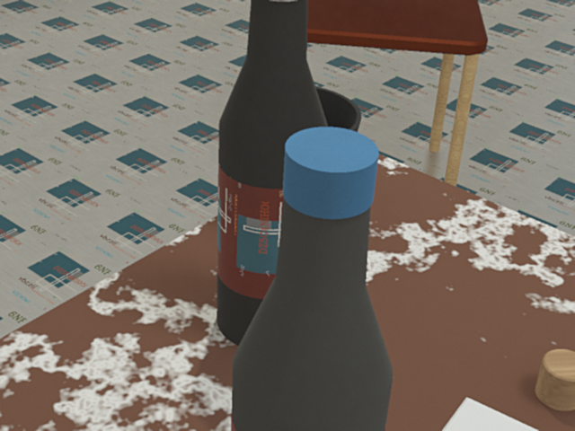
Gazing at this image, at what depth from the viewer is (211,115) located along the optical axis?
252.5 cm

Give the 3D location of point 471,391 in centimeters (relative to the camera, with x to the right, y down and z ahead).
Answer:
(10.7, 10.2, 53.7)

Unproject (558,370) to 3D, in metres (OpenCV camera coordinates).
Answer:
(0.153, 0.087, 0.520)

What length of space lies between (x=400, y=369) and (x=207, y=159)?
1.81 meters

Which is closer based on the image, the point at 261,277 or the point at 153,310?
the point at 261,277

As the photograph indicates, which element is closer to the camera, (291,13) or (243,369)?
(243,369)

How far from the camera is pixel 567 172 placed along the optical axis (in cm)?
235.6

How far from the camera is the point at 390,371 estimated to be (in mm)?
340

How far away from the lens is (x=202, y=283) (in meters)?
0.61

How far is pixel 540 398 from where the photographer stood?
0.53 metres

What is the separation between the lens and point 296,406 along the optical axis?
319 mm

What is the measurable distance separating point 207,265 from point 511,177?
1.81 meters

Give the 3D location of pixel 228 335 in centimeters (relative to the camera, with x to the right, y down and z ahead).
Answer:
(-3.6, 7.3, 56.2)

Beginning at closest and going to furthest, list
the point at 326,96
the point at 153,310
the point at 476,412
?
1. the point at 476,412
2. the point at 153,310
3. the point at 326,96

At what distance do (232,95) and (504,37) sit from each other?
2787mm

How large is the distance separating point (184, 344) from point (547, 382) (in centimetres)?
21.3

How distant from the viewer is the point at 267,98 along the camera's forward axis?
1.562 feet

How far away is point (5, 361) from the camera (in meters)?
0.54

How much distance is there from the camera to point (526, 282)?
24.80 inches

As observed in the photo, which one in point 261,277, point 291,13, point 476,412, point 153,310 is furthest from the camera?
point 153,310

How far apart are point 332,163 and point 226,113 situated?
8.56 inches

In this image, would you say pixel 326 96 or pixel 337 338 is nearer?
pixel 337 338

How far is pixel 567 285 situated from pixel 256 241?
24.0 centimetres
